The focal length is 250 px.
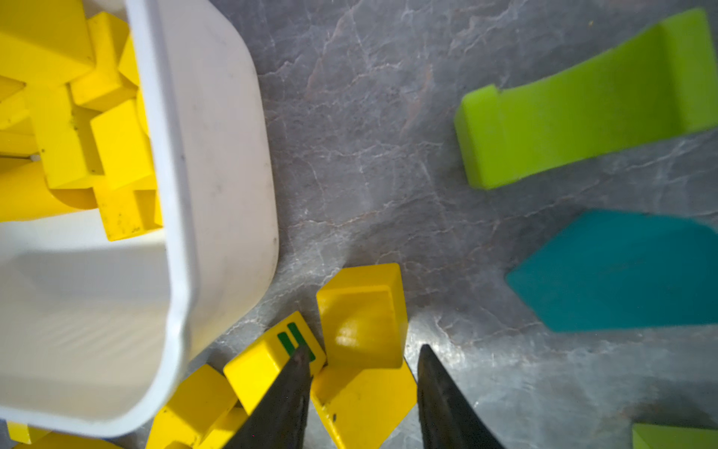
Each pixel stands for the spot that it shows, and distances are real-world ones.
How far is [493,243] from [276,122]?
0.372ft

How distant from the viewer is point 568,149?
85 mm

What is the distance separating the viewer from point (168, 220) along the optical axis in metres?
0.064

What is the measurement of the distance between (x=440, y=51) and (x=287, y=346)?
13.5cm

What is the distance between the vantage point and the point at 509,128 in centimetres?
8.0

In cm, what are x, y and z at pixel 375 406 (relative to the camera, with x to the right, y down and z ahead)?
(0.7, 7.7, 11.0)

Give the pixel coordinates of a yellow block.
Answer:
(361, 311)

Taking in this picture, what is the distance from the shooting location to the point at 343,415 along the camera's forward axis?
104mm

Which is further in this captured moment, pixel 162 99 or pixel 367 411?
pixel 367 411

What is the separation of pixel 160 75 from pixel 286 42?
75mm

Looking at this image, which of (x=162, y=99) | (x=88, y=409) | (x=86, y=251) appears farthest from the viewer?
(x=86, y=251)

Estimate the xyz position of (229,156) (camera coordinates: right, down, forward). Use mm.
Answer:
(-46, -20, 88)

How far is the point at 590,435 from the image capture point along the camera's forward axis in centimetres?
10.4

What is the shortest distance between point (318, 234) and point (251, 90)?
6.6 cm

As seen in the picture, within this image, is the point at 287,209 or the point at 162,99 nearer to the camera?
the point at 162,99

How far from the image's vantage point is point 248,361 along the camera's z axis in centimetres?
11.0

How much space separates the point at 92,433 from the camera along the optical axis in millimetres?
79

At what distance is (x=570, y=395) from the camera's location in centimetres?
10.5
